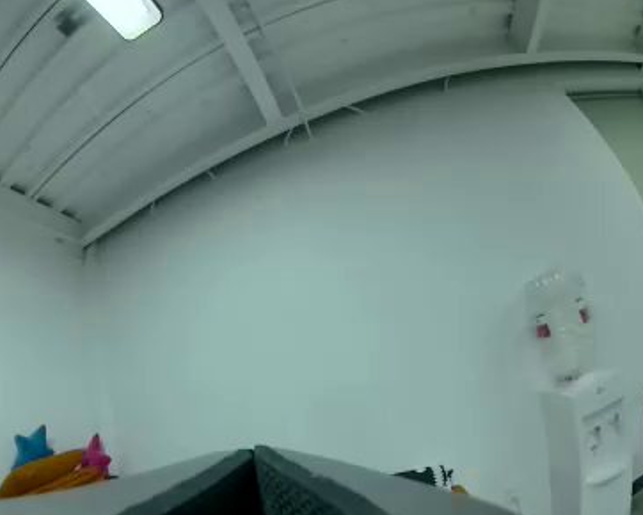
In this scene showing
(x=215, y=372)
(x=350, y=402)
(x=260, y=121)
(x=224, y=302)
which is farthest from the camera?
(x=260, y=121)

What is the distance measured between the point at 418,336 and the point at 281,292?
72.3cm

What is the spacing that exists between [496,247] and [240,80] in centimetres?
163.9

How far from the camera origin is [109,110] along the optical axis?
1229mm

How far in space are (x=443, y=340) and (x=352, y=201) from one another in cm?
85.4

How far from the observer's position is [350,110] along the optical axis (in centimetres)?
181.0

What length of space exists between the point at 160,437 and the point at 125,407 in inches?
15.26

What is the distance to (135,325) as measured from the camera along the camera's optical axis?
152.6cm

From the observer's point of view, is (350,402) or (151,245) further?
(151,245)

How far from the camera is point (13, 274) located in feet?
3.537

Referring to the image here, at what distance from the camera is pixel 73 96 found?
3.409 feet

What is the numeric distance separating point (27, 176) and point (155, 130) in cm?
101.3

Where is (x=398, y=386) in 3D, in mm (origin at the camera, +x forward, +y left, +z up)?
(1162, -379, -572)

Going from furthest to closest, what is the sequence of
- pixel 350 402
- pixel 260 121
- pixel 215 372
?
pixel 260 121 > pixel 215 372 > pixel 350 402

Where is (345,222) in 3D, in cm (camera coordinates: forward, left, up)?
(151.4, -13.1, 18.8)

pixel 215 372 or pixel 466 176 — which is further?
pixel 466 176

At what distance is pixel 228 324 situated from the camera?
4.643 feet

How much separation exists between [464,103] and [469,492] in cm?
216.1

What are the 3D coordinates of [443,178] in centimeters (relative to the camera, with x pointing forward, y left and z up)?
(151.3, -67.4, 44.5)

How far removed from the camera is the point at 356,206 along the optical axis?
153.8 centimetres

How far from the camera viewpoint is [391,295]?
1.328m

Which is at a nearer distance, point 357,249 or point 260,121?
point 357,249

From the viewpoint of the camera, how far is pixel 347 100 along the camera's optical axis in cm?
163.8
